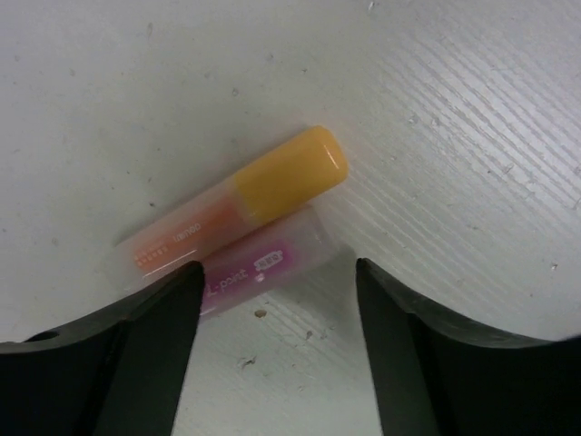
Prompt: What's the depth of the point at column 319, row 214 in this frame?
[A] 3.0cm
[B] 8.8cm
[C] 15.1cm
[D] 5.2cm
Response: C

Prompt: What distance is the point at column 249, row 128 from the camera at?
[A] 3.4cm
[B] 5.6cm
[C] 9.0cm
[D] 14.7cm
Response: D

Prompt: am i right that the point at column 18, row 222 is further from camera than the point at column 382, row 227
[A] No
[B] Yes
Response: B

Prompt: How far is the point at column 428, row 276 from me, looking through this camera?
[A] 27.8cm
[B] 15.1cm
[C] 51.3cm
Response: B

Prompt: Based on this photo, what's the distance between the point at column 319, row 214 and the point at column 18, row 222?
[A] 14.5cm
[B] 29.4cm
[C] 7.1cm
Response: A

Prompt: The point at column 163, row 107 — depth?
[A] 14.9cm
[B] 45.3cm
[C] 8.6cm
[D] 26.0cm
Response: A

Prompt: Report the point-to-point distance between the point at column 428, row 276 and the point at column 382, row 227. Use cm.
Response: 2.9cm

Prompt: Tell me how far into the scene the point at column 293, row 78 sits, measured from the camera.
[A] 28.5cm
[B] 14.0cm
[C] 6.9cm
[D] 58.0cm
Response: B

